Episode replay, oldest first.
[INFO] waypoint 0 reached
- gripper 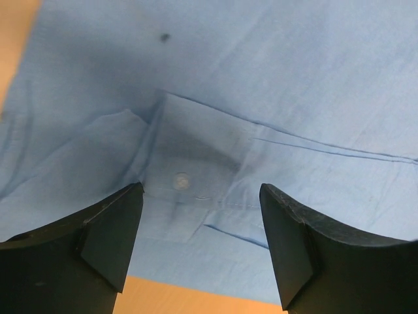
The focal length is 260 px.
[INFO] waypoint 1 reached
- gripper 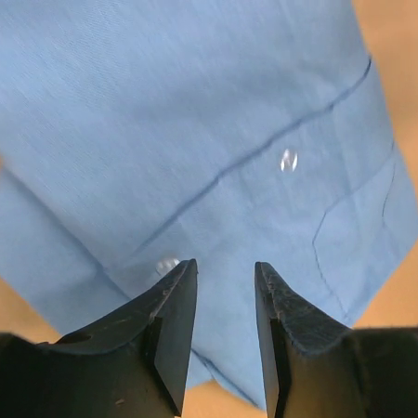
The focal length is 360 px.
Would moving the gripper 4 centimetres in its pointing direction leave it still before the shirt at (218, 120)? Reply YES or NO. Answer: YES
